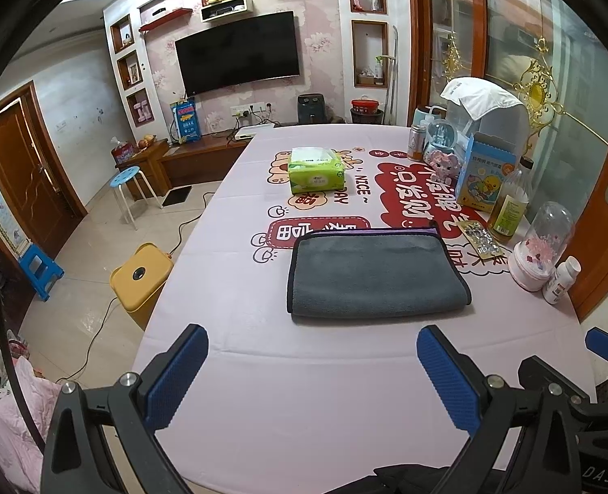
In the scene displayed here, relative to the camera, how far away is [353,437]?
0.792ft

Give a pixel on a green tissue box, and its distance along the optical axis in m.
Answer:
[316, 169], 0.569 m

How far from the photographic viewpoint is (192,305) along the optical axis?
40.9cm

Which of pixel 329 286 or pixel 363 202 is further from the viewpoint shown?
pixel 363 202

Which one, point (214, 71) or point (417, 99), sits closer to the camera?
point (417, 99)

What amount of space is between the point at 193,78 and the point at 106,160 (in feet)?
6.308

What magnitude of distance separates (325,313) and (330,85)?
6.976 feet

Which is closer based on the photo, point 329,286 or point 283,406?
point 283,406

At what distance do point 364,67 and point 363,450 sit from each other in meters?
2.331

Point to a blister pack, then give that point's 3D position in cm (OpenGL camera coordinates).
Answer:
(479,236), at (38.0, 2.6, -44.5)

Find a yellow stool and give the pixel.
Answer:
[138,279]

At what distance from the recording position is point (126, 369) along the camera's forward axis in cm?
101.4

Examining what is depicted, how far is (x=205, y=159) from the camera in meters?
2.062

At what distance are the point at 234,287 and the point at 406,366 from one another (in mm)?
311

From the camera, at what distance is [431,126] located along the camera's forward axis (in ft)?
2.008

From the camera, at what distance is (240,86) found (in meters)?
1.902

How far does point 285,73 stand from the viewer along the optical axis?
176.6cm

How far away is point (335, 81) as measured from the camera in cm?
181.0

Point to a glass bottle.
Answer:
(510, 202)

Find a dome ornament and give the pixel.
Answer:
[540, 247]

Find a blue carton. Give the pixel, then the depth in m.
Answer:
(488, 174), 0.448 m

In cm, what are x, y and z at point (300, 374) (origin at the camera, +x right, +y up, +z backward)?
(-0.6, -17.4, -31.3)

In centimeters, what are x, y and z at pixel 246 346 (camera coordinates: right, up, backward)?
(-8.8, -14.8, -34.9)
